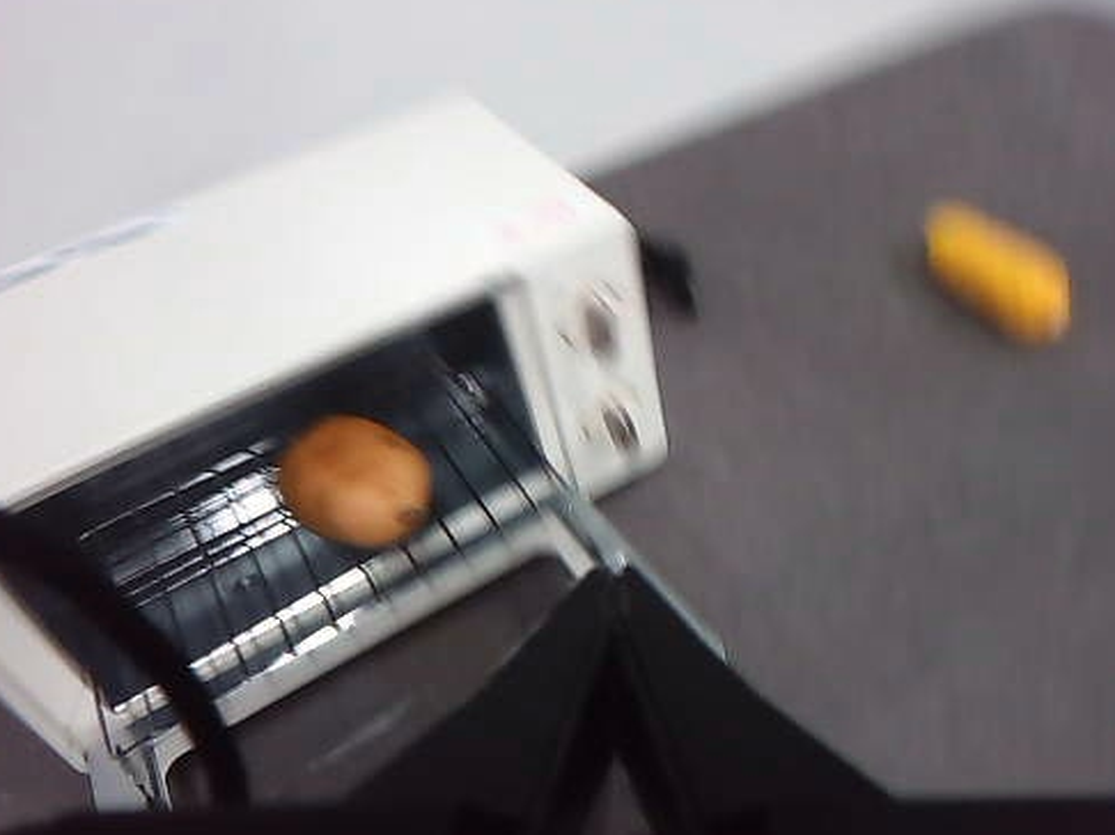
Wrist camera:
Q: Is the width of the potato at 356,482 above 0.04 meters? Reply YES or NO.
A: YES
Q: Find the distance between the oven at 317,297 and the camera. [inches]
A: 20.1 inches
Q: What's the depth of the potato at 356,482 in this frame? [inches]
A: 20.4 inches
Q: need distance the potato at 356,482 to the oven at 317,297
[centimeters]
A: 9.4 centimeters
